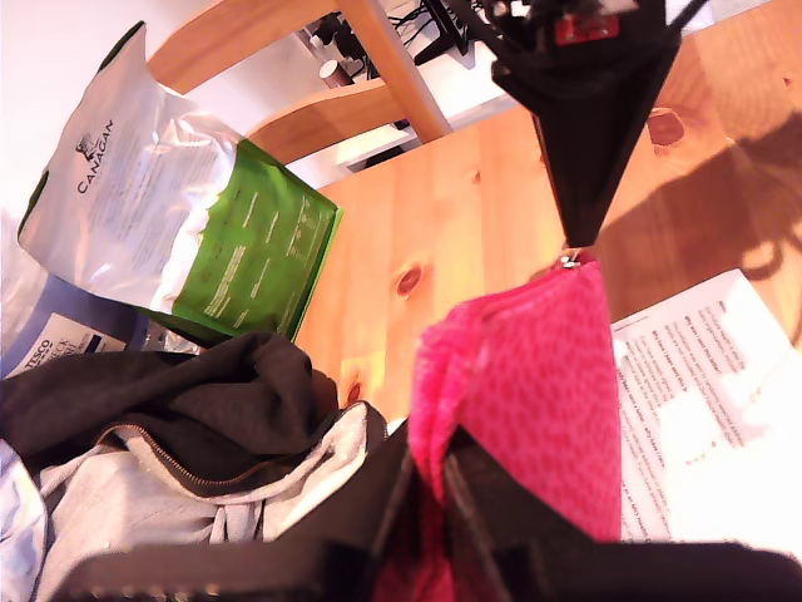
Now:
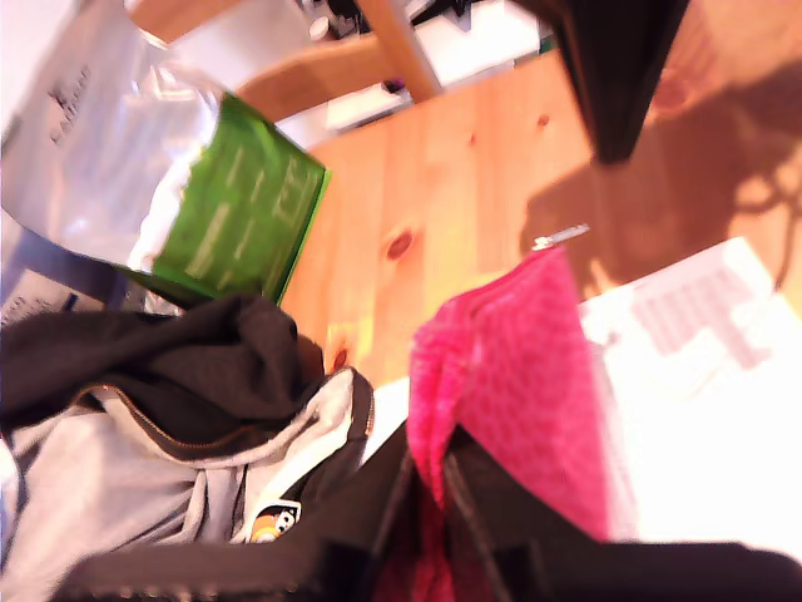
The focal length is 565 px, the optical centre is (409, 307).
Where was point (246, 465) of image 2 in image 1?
[263, 501]
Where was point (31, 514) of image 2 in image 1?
[58, 553]
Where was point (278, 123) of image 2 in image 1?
[290, 165]
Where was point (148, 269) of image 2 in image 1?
[168, 309]
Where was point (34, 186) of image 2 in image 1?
[61, 235]
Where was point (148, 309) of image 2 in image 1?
[168, 347]
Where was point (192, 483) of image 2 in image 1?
[212, 519]
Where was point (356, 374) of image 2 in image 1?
[369, 407]
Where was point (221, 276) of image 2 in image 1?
[238, 315]
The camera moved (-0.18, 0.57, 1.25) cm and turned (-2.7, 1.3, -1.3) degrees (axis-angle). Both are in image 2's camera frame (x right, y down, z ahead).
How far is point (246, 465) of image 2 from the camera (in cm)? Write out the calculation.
Same point in image 1: (263, 501)
Lens distortion: small
Corrected for the turn = (263, 501) rotated by (2.7, -1.3, 1.3) degrees = (247, 469)
Shift in y = 469 - 465 = 4 px, too small to triangulate
Depth by eye ≈ 44.1 cm
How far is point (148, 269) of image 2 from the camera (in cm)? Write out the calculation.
Same point in image 1: (168, 309)
Lens distortion: small
Corrected for the turn = (168, 309) rotated by (2.7, -1.3, 1.3) degrees = (153, 277)
Shift in y = 277 - 269 = 8 px, too small to triangulate
Depth by eye ≈ 42.2 cm
